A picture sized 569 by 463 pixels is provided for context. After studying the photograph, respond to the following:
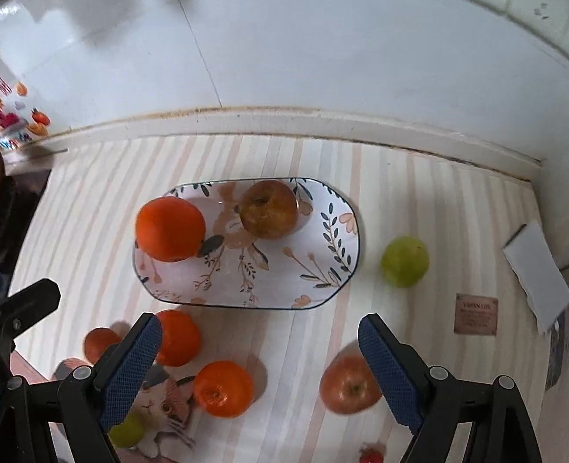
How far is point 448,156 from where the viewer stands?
1.159ft

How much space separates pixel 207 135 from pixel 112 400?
421 millimetres

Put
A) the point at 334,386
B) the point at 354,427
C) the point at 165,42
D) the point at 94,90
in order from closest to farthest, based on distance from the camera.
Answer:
1. the point at 334,386
2. the point at 354,427
3. the point at 165,42
4. the point at 94,90

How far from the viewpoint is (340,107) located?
342mm

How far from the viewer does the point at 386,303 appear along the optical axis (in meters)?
0.285

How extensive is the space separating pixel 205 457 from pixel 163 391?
9.9 cm

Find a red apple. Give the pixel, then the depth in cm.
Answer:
(348, 385), 20.1 cm

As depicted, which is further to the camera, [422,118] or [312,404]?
[422,118]

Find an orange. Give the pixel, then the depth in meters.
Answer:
(223, 388), 0.221 meters

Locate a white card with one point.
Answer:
(536, 274)

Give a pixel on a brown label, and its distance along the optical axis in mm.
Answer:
[476, 314], 263 mm

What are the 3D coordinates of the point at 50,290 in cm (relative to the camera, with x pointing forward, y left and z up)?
(10.0, 12.2, -3.0)

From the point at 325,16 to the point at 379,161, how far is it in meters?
0.210

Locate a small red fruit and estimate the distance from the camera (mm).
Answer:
(371, 458), 198 mm

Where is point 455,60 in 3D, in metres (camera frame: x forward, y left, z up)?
(0.219, -0.203, 0.198)

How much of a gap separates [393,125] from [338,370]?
31.3 cm

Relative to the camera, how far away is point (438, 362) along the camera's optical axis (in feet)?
0.816

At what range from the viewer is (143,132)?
42.1cm

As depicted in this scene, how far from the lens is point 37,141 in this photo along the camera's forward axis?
45.0 cm

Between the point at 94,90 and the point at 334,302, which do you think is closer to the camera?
the point at 334,302

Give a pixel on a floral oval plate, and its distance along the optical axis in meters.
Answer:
[296,282], 0.296 meters

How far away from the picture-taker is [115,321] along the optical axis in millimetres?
301

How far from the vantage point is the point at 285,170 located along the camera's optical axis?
14.48 inches
